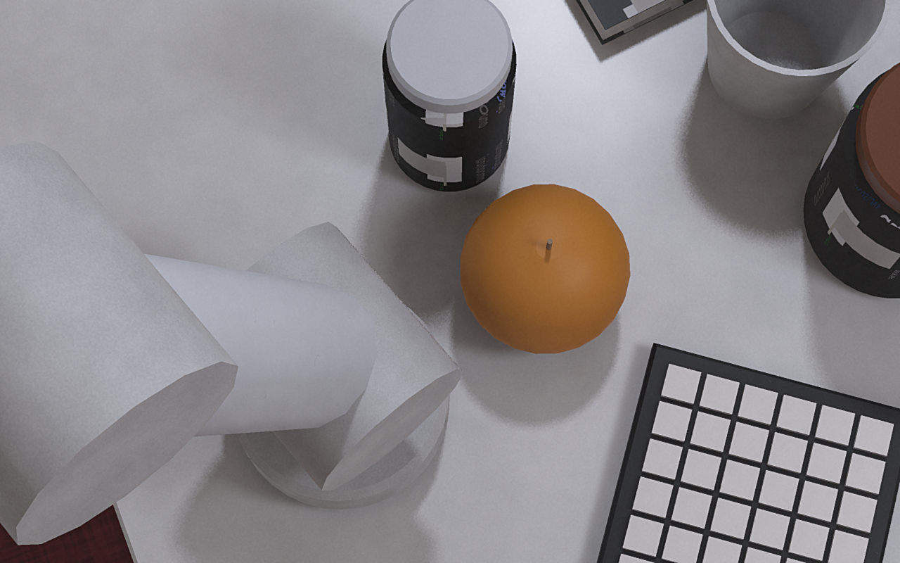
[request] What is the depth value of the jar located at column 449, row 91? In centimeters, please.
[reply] The depth of the jar located at column 449, row 91 is 84.6 cm.
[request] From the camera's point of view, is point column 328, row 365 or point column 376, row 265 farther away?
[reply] Between point column 328, row 365 and point column 376, row 265, the one that lies farther from the camera is point column 376, row 265.
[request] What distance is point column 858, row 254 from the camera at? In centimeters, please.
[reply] The photo places point column 858, row 254 at a depth of 90.3 cm.
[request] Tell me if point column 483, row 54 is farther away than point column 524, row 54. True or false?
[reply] false
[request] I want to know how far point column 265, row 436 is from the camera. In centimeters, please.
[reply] Measured from the camera, point column 265, row 436 is 89.8 cm away.
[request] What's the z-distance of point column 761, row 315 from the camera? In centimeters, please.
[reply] The range from the camera to point column 761, row 315 is 95.0 cm.
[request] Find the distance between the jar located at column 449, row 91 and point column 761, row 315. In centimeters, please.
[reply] Straight-line distance, the jar located at column 449, row 91 to point column 761, row 315: 21.2 cm.
